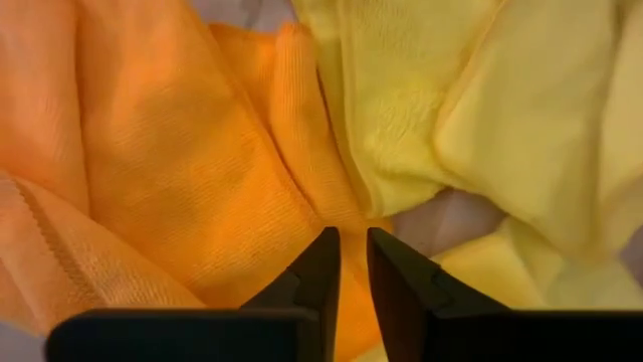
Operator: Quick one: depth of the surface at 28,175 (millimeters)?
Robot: That's 139 mm.
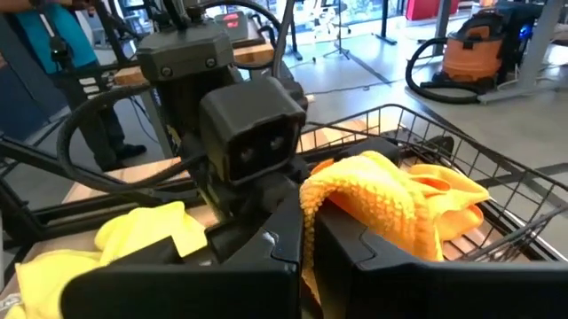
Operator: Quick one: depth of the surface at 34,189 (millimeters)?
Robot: That's 2104 mm.
